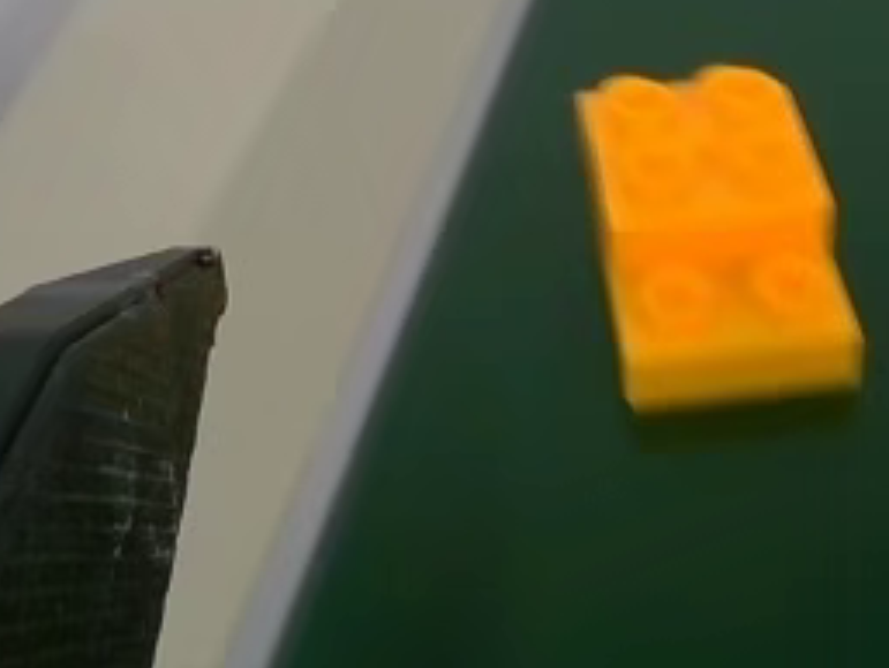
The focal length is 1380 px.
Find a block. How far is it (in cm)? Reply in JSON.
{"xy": [721, 233], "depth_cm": 18.6}
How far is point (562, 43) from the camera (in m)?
0.252
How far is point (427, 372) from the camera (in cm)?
18.7
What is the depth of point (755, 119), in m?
0.204
